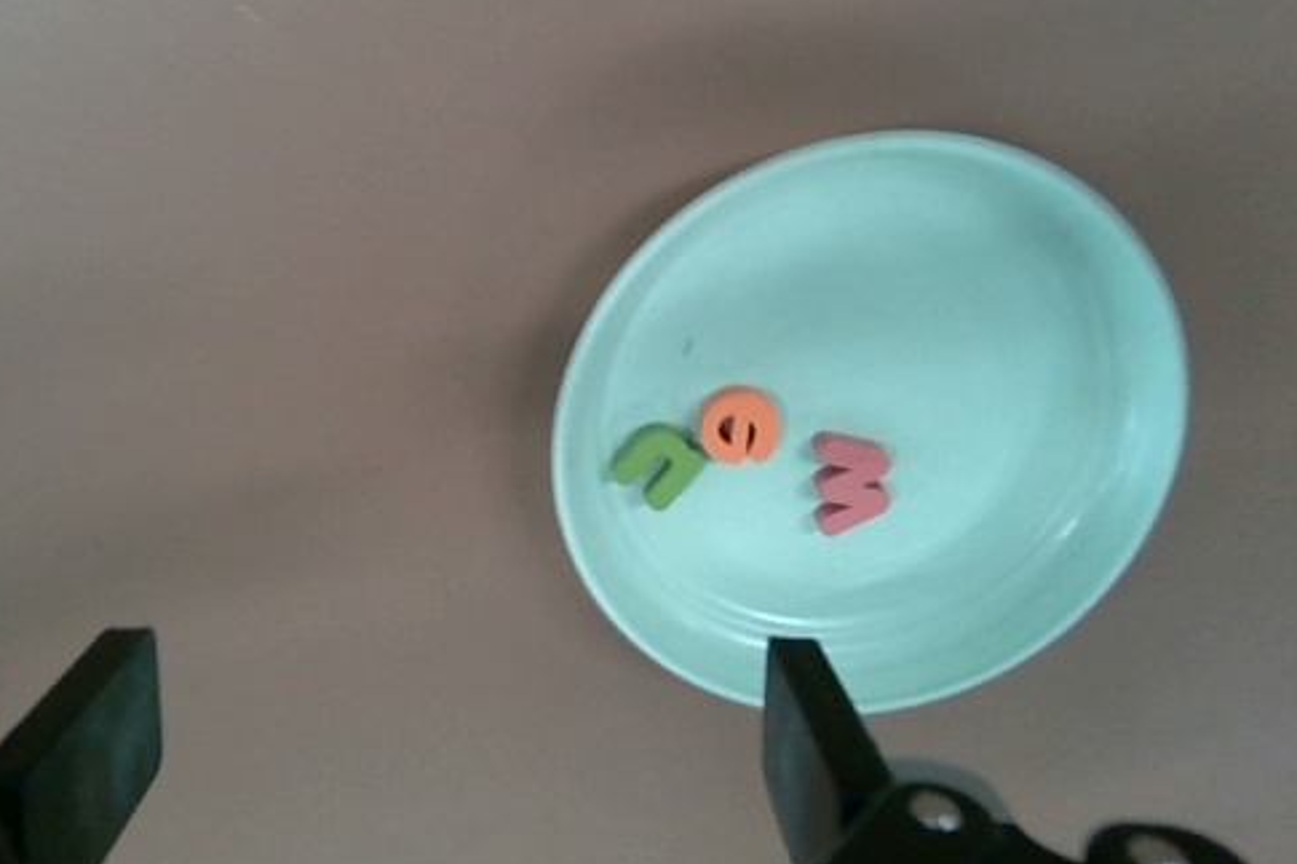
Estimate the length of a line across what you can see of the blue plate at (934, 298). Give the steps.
Actual size ≈ 19.7 cm
Edge pixels: (557, 421), (1183, 421)
Apparent size = 1183 − 557 = 626 px
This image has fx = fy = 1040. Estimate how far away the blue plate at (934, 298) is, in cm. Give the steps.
Depth = focal length × actual size / apparent size = 1040 × 19.7 / 626 = 32.7 cm
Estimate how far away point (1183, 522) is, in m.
0.36
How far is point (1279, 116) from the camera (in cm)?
32.1
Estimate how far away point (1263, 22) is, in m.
0.31
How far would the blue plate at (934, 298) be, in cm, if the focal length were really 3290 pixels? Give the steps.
Depth = focal length × actual size / apparent size = 3290 × 19.7 / 626 = 103.5 cm
